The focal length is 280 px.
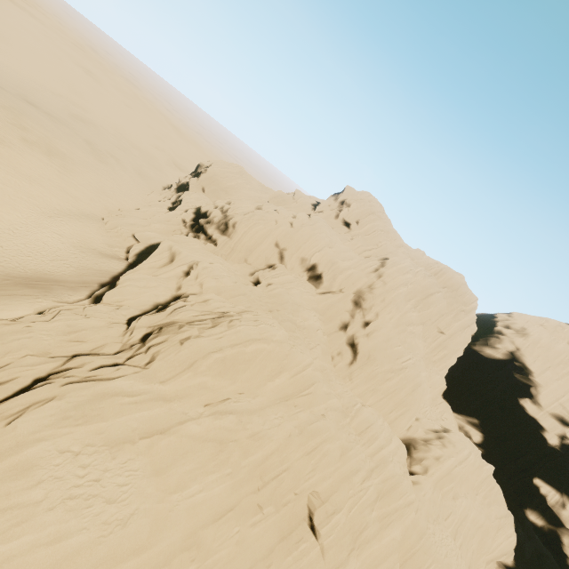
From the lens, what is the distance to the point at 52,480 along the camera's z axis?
32.8 feet

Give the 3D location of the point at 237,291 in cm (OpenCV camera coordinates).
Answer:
(-403, 58, 2459)

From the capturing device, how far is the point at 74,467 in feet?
34.7

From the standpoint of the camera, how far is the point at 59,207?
34.2m

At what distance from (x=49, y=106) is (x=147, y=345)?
73706 millimetres

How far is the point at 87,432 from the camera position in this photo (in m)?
11.5

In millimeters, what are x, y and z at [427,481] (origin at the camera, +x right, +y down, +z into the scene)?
(13166, 18170, 26250)

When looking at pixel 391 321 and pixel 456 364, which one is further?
pixel 456 364

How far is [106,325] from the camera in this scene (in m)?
17.9

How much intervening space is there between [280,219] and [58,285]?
23.0 m

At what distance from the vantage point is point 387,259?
118 feet

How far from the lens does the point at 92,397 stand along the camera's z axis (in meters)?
12.1

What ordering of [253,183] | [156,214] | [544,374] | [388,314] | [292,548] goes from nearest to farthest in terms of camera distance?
[292,548] → [388,314] → [544,374] → [156,214] → [253,183]

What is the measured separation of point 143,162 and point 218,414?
79.5m

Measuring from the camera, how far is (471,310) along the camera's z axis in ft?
135

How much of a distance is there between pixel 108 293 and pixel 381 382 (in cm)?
2513

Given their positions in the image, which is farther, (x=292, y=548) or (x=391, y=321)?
(x=391, y=321)

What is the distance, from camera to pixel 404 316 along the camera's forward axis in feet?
109

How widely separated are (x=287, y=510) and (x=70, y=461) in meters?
13.6

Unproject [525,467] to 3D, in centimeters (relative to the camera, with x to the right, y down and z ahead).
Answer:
(2840, 2149, 3347)

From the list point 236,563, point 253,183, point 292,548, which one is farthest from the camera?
point 253,183

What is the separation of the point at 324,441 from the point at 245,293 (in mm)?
12658

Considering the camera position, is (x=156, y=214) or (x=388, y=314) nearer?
(x=388, y=314)
